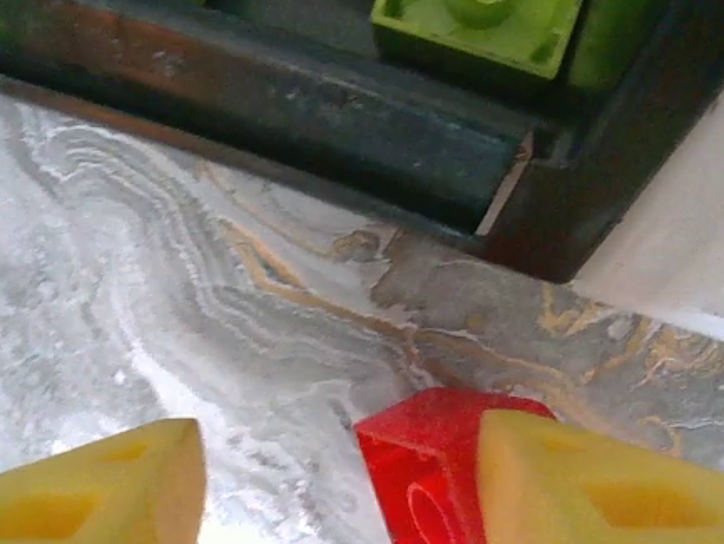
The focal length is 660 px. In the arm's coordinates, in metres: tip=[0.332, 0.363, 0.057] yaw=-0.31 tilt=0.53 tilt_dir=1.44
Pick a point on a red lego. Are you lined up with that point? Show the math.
Red lego: pixel (420, 444)
Spot straight below the gripper: (361, 388)
Error right in the image ≈ 0.012 m
Error up in the image ≈ -0.004 m
Image right, in the arm's axes = (cos(yaw), sin(yaw)) = (cos(-0.31), sin(-0.31)) = (0.952, -0.305)
Image up, in the arm's axes = (-sin(yaw), cos(yaw)) = (0.305, 0.952)
Move = error right × image right + error up × image up = 0.012 × (0.952, -0.305) + (-0.004) × (0.305, 0.952) = (0.010, -0.007) m
Goal = tip + move = (0.332, 0.363) + (0.010, -0.007) = (0.342, 0.356) m
Distance to move = √(0.010² + (-0.007)²) = 0.012 m
Lined up (within 0.02 m)? 0.012 < 0.02, so yes
